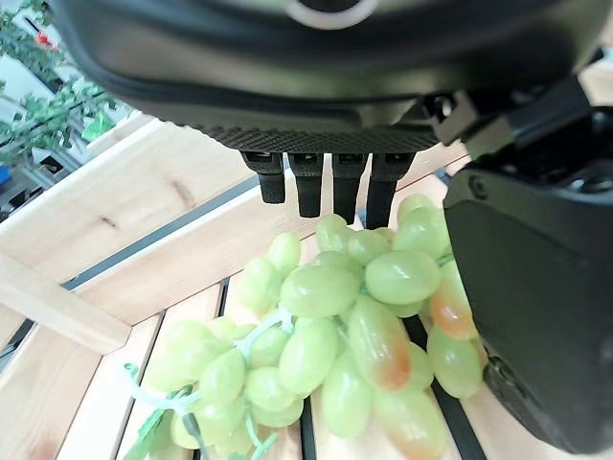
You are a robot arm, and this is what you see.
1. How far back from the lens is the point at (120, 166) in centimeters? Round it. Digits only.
20
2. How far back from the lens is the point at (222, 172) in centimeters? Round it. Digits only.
22
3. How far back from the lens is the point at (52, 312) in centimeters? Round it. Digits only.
24
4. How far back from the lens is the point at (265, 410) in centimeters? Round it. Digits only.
13
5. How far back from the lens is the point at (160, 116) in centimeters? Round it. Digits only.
6
